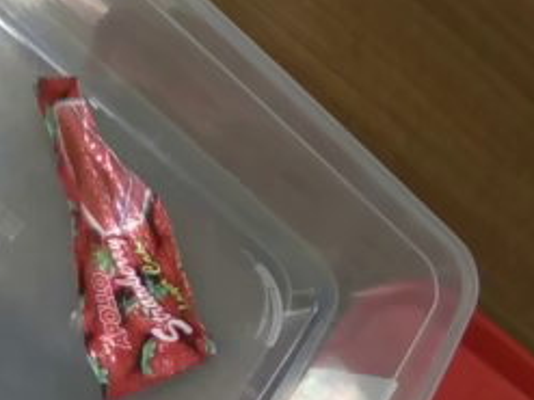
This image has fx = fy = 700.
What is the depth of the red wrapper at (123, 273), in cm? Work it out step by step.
Real size ≈ 13.5 cm
Edges: (55, 78), (161, 380)
Apparent size = √((161 − 55)² + (380 − 78)²) = 320 px
Distance from the camera = focal length × real size ÷ apparent size = 700 × 13.5 ÷ 320 = 29.5 cm
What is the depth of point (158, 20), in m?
0.249
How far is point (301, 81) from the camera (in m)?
0.363
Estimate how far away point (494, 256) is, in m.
0.383
